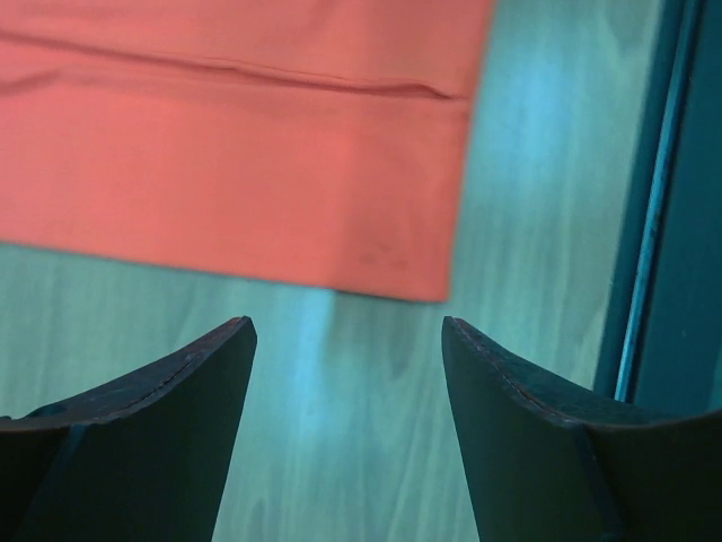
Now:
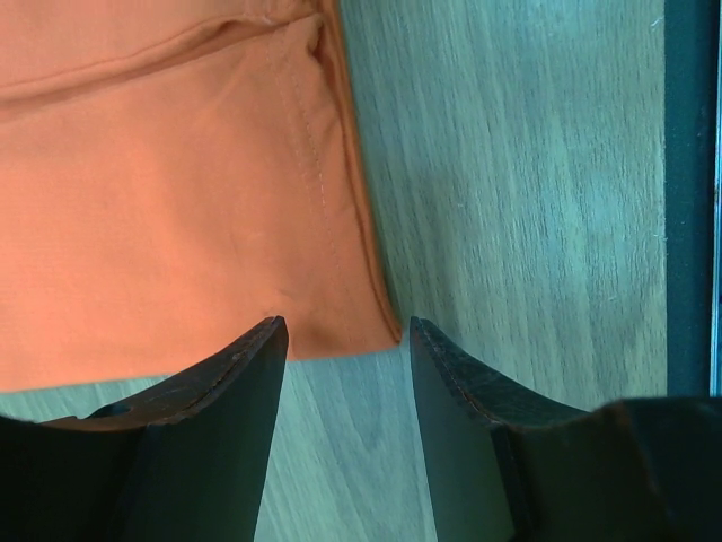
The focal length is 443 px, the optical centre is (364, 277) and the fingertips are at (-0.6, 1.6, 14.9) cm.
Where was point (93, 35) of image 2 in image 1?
[342, 60]
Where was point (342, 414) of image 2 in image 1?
[382, 344]
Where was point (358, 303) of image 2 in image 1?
[429, 266]
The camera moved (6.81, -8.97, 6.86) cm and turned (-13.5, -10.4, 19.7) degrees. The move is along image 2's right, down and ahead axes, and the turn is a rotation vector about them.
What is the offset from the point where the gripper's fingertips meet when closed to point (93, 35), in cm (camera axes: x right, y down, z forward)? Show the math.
In image 1: (342, 60)
Lens distortion: small
Corrected for the turn = (342, 60) rotated by (13.5, 10.4, -19.7) degrees = (322, -74)
Parallax in x = 322 - 93 = 229 px
Pixels from centre = 322 - 364 = -42 px
Depth = (focal length * move right - pixels from centre * move ahead) / parallax = (443 * 6.81 - (-42) * 6.86) / 229 = (3016.83 - (-288.12)) / 229 = 3304.95 / 229 = 14.4 cm
Right of the camera ~ -8.9 cm
Down from the camera ~ -7.9 cm
Offset = (right, down, depth) - fingertips = (-8.9, -7.9, 14.4) - (-0.6, 1.6, 14.9) = (-8.3, -9.5, -0.5) cm
If I closed now, would that point be between the fingertips? no
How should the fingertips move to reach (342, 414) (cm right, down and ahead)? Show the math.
In image 1: (382, 344)
Lens distortion: small
Corrected for the turn = (382, 344) rotated by (13.5, 10.4, -19.7) degrees = (467, 217)
Parallax in y = 217 - 414 = -197 px
Pixels from centre = 217 - 277 = -60 px
Depth = (focal length * move down - pixels from centre * move ahead) / parallax = (443 * (-8.97) - (-60) * 6.86) / (-197) = (-3973.71 - (-411.6)) / (-197) = -3562.11 / (-197) = 18.1 cm
Right of the camera = (x - centre x) * depth / focal length = (342 - 364) * 18.1 / 443 = -0.9 cm
Down from the camera = (y - centre y) * depth / focal length = (414 - 277) * 18.1 / 443 = 5.6 cm
Offset = (right, down, depth) - fingertips = (-0.9, 5.6, 18.1) - (-0.6, 1.6, 14.9) = (-0.3, 4.0, 3.2) cm
If I closed now, would that point be between the fingertips? no
